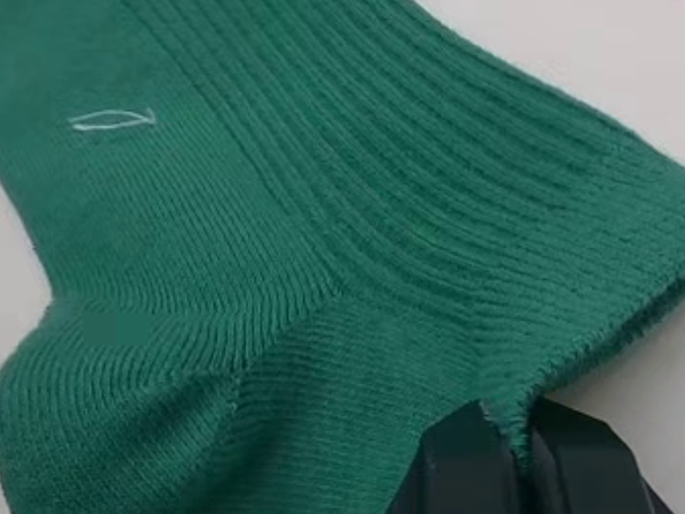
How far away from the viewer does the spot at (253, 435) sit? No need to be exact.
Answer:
10 centimeters
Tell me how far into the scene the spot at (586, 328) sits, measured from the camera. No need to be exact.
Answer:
9 centimeters
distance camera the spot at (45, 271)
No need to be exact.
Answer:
13 centimeters
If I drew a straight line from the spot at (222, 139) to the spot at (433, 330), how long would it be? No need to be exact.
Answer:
5 centimeters
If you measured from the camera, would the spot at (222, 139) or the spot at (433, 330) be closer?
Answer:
The spot at (433, 330)
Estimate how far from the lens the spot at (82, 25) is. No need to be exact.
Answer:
16 centimeters
